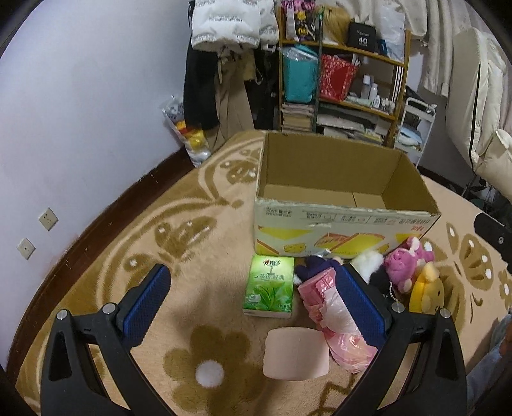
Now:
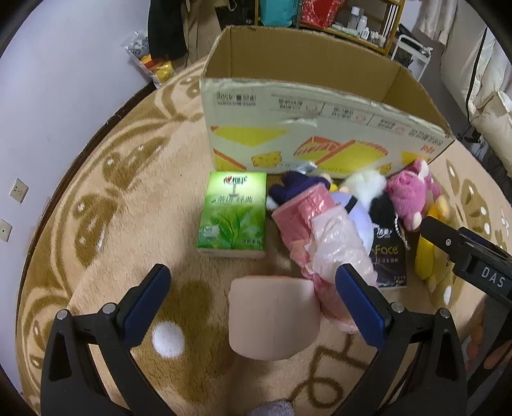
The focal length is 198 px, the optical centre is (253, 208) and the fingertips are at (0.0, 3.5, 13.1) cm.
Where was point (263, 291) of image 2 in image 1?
[291, 336]
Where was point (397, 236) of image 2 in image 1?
[391, 298]
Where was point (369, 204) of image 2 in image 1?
[368, 277]
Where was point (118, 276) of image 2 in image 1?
[172, 324]
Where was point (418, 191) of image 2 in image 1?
[407, 263]
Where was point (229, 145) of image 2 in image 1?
[269, 238]
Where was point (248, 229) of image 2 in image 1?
[281, 298]
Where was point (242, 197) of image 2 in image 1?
[277, 276]
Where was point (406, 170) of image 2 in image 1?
[400, 247]
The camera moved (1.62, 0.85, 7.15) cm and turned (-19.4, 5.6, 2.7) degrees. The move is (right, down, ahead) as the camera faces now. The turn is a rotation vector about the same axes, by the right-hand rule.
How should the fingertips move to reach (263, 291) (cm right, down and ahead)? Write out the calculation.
Same point in image 1: (291, 336)
Lens distortion: too large to triangulate
Depth by eye ≈ 10.4 cm
Right of the camera ≈ 0.6 cm
Down from the camera ≈ 4.6 cm
From the fingertips = (right, down, depth) - fingertips = (0.6, 4.6, 10.4) - (0.0, 3.5, 13.1) = (0.6, 1.1, -2.7) cm
Between the fingers? maybe
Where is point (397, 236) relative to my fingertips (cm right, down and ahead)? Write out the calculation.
Same point in image 1: (391, 298)
Lens distortion: too large to triangulate
Depth by eye ≈ 15.8 cm
Right of the camera ≈ 14.4 cm
Down from the camera ≈ 2.7 cm
From the fingertips = (right, down, depth) - fingertips = (14.4, 2.7, 15.8) - (0.0, 3.5, 13.1) = (14.4, -0.8, 2.7) cm
Between the fingers? no
